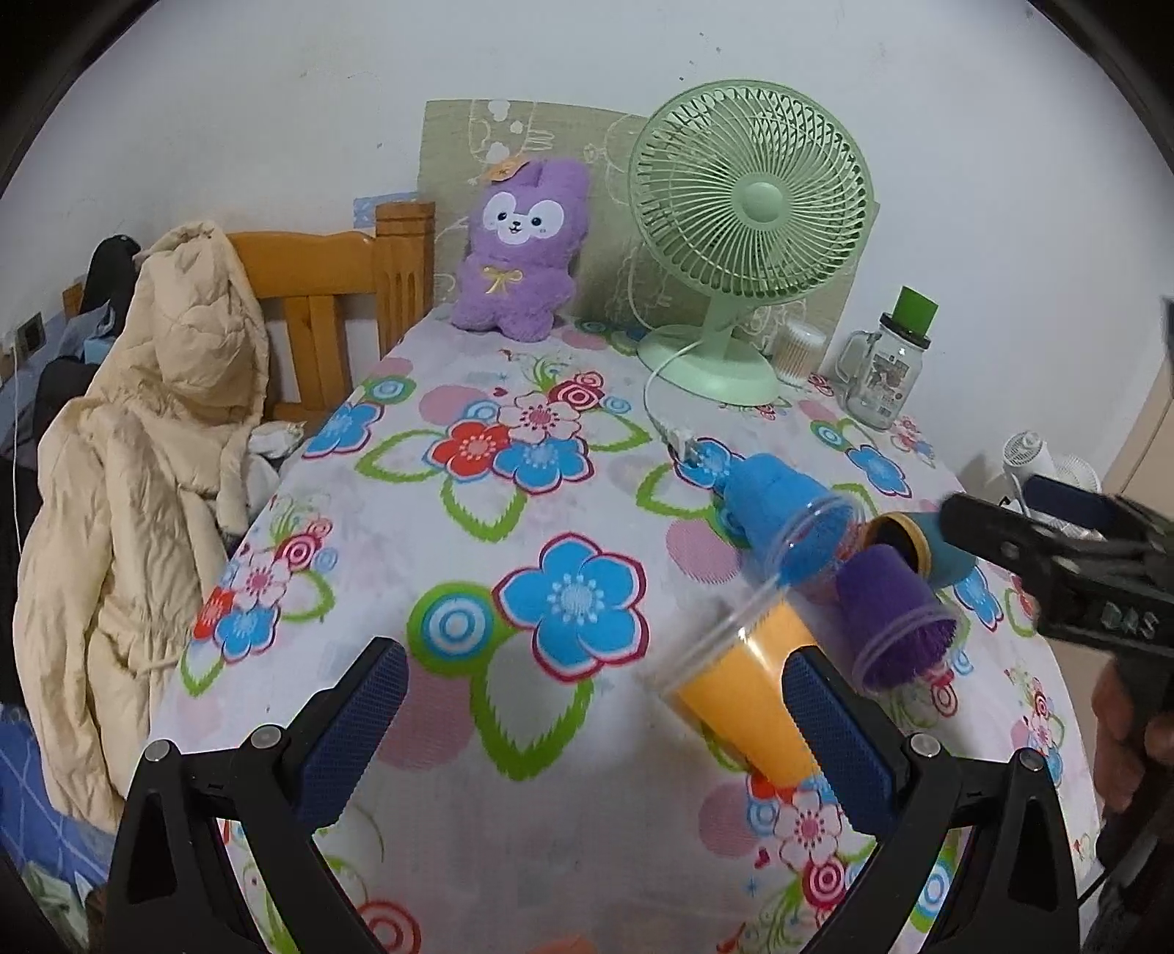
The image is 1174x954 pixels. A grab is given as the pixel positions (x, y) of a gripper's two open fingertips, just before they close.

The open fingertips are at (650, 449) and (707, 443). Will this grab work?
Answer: Yes

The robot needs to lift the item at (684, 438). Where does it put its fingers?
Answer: [[652, 448], [700, 441]]

